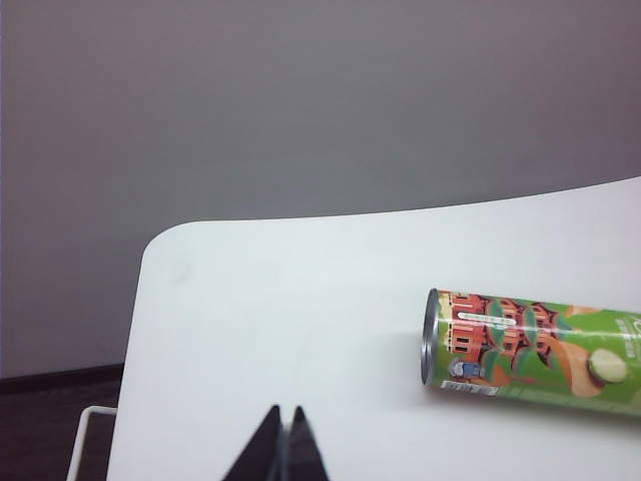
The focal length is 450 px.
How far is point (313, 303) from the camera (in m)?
0.387
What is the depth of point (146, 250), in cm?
44.1
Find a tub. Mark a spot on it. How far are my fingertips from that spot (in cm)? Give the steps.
Where the fingertips would meet: pixel (284, 424), depth ≈ 9.5 cm
Tub: pixel (536, 351), depth ≈ 27.4 cm
Ahead = object depth − fingertip depth = 27.4 − 9.5 = 17.9 cm
Right of the fingertips ≈ 13.4 cm
Down from the fingertips ≈ 2.8 cm
Total distance = √(ahead² + right² + down²) = √(17.9² + 13.4² + 2.8²) = 22.5 cm
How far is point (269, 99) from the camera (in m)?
0.728
